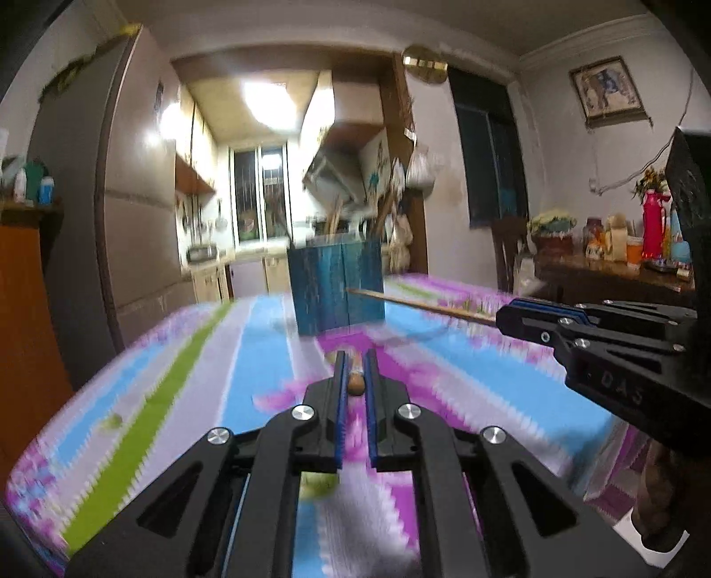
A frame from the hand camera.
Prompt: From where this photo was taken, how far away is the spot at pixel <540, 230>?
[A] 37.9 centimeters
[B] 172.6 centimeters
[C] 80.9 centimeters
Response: B

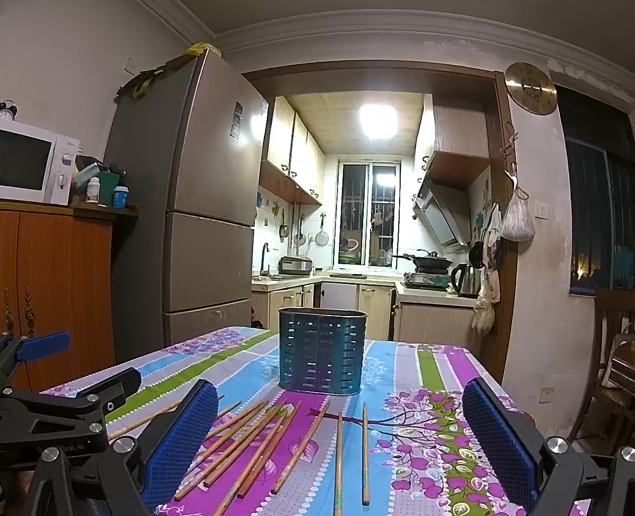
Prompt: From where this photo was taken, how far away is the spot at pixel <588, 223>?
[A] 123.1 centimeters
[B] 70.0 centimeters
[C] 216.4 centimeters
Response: A

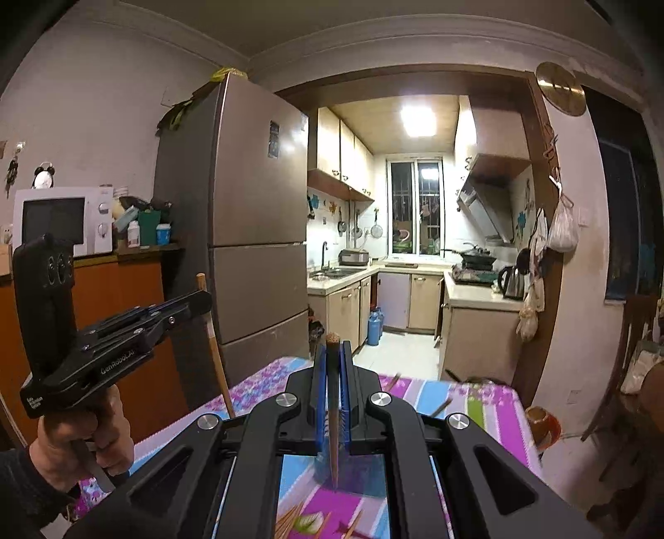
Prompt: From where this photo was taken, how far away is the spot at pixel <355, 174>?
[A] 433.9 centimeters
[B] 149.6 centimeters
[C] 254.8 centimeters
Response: C

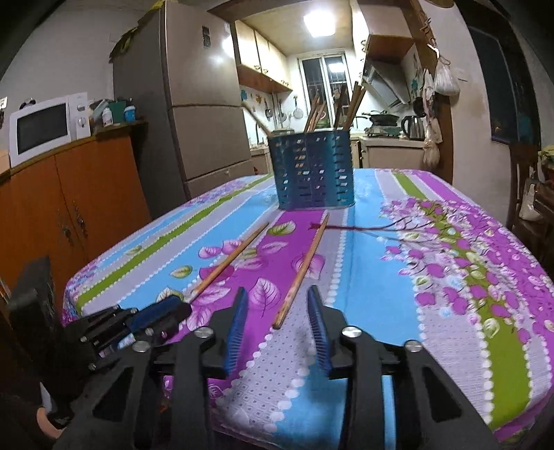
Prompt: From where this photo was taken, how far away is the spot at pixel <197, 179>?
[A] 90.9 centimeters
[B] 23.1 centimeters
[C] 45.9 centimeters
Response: A

